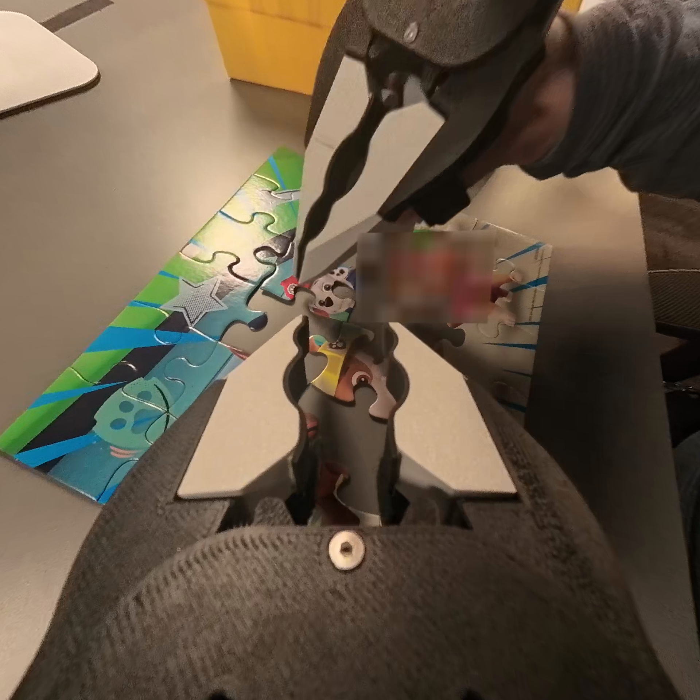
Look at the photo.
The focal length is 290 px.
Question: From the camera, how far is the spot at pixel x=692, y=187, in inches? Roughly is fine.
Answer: Looks like 7 in.

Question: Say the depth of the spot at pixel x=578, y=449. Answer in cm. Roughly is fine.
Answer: About 16 cm.

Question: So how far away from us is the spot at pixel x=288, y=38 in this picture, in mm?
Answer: I'd estimate 245 mm.

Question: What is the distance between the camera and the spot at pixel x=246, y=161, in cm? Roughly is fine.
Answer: Its depth is about 24 cm.

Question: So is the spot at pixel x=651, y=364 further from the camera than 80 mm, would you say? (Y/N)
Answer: Y

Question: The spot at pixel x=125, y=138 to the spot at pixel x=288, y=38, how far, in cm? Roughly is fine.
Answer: Around 16 cm, point to point.

